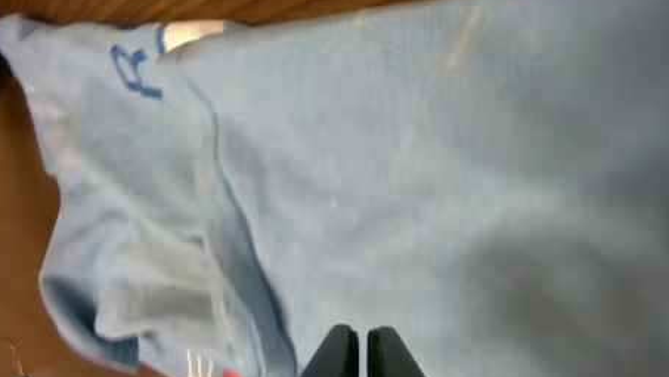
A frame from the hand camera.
is the point at <434, 116> nearer to camera compared to the point at <343, 238>
Return a boolean.
=> True
Tell me the distance from the viewpoint to the point at <296, 40>. Answer in a sentence.
=> The distance between the lens and the point at <296, 40> is 6.3 inches.
Give the depth of the point at <335, 170> relative to the camera. Answer in a sentence.
=> The picture puts the point at <335, 170> at a depth of 6.8 inches.
Which lies at a shorter distance from the camera: the point at <135, 259> or the point at <594, 241>? Answer in a sentence.
=> For the point at <135, 259> versus the point at <594, 241>, closer to the camera is the point at <594, 241>.
How far is the point at <343, 238> away from the point at <296, 40>? Answer in a sentence.
=> From the point at <343, 238> to the point at <296, 40> it is 2.9 inches.
